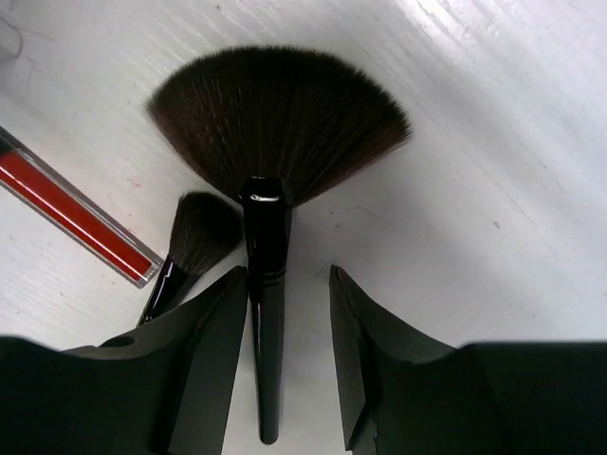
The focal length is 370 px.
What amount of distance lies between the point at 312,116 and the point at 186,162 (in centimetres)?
4.8

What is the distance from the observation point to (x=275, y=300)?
0.492 ft

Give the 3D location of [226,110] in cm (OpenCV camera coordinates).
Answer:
(-2.5, -3.9, 11.7)

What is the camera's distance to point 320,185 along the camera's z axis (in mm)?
126

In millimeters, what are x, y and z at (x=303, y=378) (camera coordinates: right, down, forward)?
(0, 72, 183)

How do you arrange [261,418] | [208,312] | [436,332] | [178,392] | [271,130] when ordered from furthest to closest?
[261,418], [436,332], [271,130], [208,312], [178,392]

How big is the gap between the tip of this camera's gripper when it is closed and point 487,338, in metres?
0.091

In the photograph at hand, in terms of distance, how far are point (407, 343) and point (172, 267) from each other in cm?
10.3

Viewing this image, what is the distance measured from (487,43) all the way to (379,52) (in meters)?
0.030

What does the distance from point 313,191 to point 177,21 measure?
0.066 meters

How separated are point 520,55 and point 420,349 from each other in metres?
0.090

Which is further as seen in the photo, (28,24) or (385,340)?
(28,24)

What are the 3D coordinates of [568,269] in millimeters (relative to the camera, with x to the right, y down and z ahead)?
(100, 14, 138)

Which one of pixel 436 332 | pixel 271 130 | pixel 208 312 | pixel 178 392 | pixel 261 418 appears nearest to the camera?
pixel 178 392

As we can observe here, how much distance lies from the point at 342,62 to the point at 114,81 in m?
0.074

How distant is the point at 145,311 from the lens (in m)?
0.161

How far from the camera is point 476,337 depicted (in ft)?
0.523

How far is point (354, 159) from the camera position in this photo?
12.3cm

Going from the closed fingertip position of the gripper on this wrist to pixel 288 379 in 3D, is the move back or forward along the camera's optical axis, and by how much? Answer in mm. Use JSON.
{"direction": "forward", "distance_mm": 35}

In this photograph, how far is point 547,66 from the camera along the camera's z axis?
10.6 cm

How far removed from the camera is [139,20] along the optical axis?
4.32 inches

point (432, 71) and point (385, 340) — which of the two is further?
point (432, 71)

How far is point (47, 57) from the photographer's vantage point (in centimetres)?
11.8

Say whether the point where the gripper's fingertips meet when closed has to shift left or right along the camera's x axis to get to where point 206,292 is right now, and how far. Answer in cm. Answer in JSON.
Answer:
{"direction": "left", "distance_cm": 2.3}

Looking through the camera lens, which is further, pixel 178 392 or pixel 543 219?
pixel 543 219

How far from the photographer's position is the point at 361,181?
129mm

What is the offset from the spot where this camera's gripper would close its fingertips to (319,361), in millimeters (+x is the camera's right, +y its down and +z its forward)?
(14, 44, 26)
